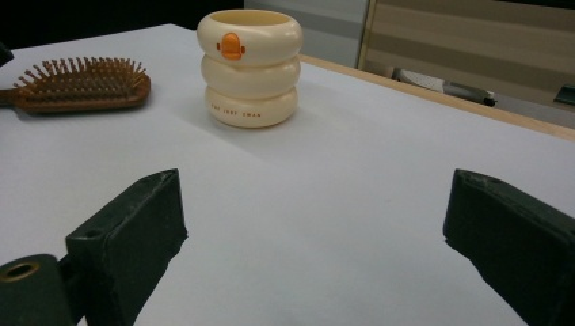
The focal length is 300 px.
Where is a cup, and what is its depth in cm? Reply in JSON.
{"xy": [250, 38], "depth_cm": 24.8}
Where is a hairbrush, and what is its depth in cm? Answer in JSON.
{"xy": [92, 84], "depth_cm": 32.3}
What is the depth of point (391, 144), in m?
0.297
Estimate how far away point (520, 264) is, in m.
0.070
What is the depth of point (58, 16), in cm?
116.4
